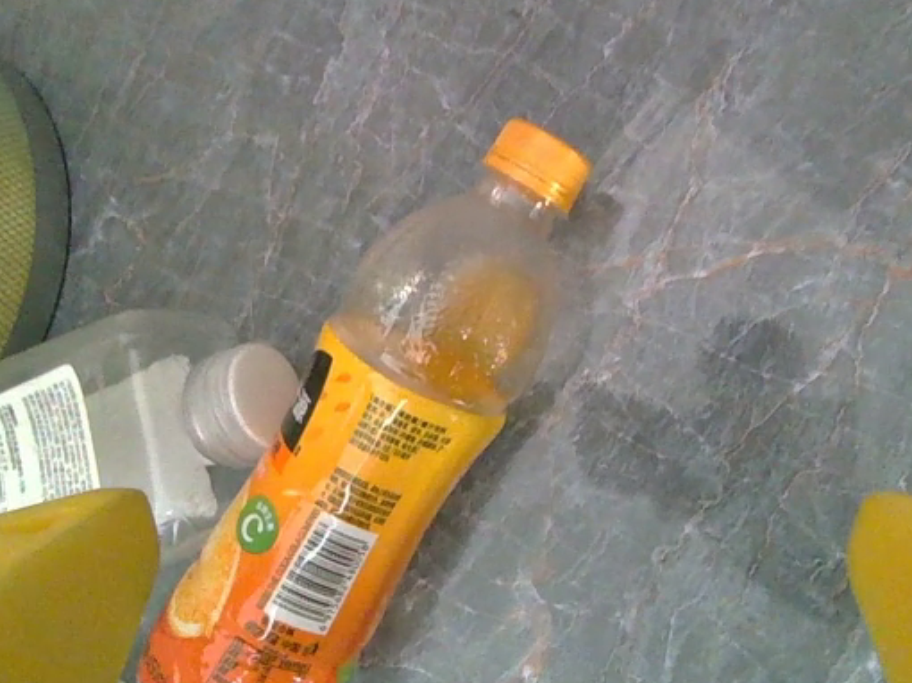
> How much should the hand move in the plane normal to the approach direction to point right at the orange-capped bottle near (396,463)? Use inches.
left: 1.2 in, then down: 2.5 in
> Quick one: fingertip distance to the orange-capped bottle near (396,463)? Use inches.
4.2 in
